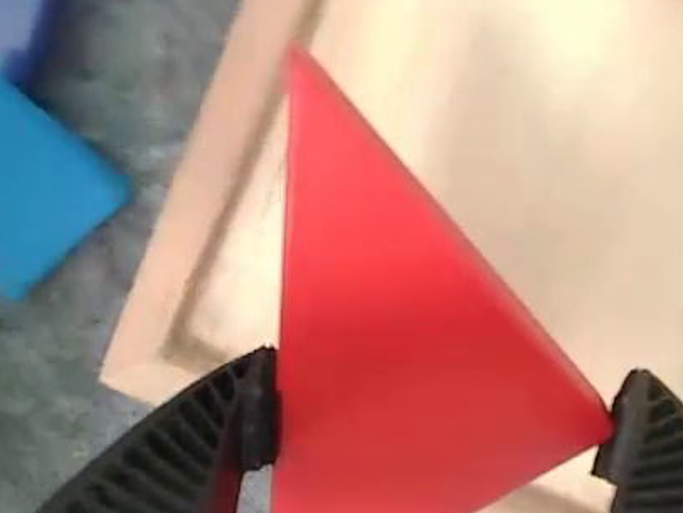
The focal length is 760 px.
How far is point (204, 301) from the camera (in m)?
0.156
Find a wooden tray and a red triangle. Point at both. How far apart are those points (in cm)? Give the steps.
Wooden tray: pixel (621, 74), depth ~ 14.0 cm
Red triangle: pixel (429, 397), depth ~ 11.5 cm
Gap across the image ~ 6.7 cm
Depth gap = 14.0 - 11.5 = 2.5 cm
Distance = sqrt(gap across the image**2 + depth gap**2) = sqrt(6.7**2 + 2.5**2) = 7.2 cm
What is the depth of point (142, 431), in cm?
10.4
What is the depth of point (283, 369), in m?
0.116
